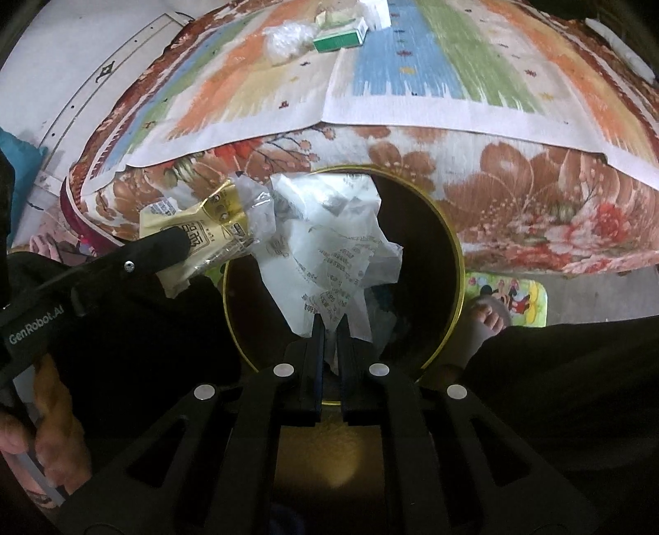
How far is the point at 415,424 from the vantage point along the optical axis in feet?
0.177

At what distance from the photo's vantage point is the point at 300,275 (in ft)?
0.409

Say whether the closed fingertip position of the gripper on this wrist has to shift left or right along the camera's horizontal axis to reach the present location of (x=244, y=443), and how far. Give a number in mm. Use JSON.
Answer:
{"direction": "left", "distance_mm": 22}

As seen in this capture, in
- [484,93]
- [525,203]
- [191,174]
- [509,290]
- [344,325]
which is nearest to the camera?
[344,325]

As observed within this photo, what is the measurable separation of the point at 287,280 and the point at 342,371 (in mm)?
60

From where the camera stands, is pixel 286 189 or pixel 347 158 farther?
pixel 347 158

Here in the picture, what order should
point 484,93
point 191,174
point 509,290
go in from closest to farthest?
point 484,93 → point 191,174 → point 509,290

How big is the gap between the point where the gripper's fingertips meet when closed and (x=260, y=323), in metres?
0.189

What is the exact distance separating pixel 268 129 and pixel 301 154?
0.048m

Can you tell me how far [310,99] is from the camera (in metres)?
0.239

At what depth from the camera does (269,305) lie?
33.2cm

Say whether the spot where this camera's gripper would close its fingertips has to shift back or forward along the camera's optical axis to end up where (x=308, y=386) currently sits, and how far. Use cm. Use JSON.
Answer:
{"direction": "back", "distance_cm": 5.5}

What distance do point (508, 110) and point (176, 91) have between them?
0.628 metres

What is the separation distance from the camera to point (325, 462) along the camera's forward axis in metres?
0.195

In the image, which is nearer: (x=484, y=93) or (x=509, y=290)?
(x=484, y=93)

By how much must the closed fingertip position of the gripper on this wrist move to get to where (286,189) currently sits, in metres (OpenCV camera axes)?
(-0.027, -0.081, 0.026)

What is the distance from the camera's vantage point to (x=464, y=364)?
31.4 centimetres

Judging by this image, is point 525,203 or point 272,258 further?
point 525,203

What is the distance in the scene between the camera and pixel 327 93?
0.761 ft

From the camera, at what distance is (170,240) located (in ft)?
0.354

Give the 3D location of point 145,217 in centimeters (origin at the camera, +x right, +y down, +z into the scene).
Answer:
(-10.0, -2.4, 11.2)

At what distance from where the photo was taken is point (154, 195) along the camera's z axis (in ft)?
1.200

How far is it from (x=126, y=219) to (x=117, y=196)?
0.088 m

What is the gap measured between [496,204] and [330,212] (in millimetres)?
232

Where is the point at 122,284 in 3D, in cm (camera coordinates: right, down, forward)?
(-9.1, 1.1, 8.6)

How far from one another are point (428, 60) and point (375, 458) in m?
0.461

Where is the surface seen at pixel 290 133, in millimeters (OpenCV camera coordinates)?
(-38, -134, 243)
